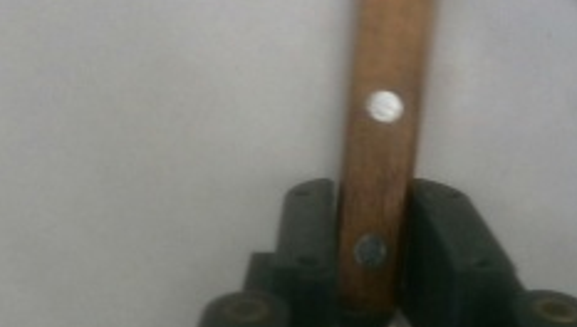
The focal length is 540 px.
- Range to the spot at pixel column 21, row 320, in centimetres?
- 11.7 cm.
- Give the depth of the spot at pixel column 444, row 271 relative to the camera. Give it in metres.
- 0.071 m from the camera.
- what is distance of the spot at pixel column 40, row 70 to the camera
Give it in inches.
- It's about 4.7 in away.
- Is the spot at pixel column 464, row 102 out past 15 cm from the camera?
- no
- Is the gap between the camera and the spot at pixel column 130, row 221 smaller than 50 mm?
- no
